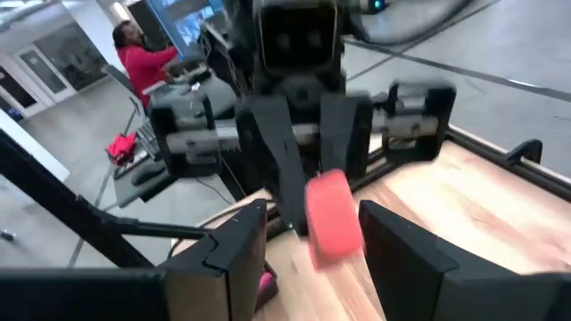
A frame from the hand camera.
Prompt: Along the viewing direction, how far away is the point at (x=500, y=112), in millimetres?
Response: Close to 1900 mm.

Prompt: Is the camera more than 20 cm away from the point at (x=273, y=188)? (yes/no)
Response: No.

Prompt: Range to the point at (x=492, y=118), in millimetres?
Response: It's about 1894 mm away.

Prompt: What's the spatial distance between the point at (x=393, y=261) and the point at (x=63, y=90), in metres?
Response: Straight line: 6.617 m.

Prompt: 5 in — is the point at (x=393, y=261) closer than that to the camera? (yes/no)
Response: Yes.

